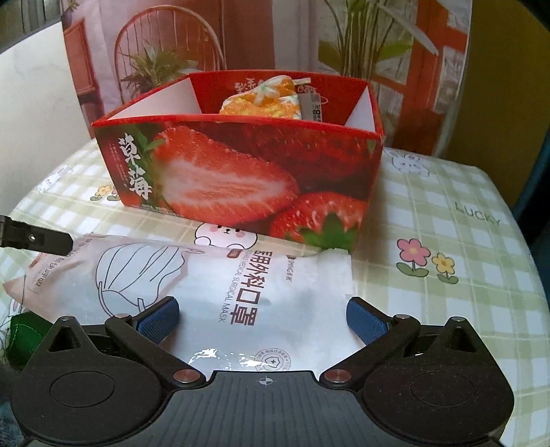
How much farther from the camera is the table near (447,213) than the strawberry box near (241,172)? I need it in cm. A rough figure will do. 7
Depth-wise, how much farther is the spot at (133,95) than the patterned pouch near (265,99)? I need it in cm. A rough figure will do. 27
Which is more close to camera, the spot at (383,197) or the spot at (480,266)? spot at (480,266)
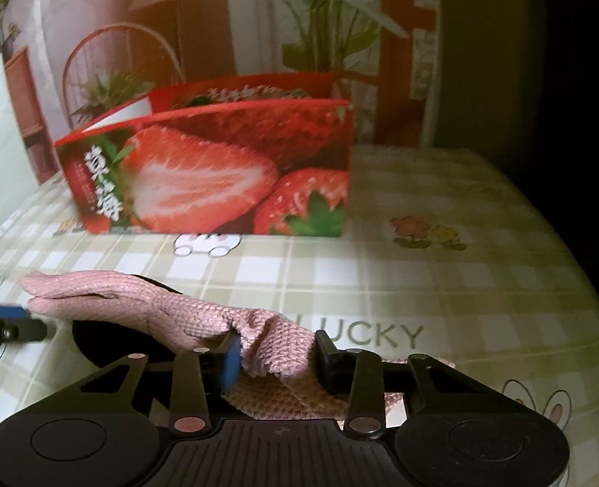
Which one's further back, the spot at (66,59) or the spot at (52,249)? spot at (66,59)
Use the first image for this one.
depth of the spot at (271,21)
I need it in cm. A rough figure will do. 39
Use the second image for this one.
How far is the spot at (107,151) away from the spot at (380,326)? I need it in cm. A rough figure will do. 30
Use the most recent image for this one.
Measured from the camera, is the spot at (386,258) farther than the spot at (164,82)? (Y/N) N
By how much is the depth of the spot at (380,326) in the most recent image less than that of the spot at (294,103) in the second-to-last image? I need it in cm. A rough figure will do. 12
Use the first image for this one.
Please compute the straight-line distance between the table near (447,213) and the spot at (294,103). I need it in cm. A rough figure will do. 27
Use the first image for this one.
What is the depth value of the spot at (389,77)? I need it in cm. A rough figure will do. 40
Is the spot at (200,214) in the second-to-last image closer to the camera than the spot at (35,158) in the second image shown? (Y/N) Y
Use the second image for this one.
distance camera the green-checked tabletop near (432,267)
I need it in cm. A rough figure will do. 25
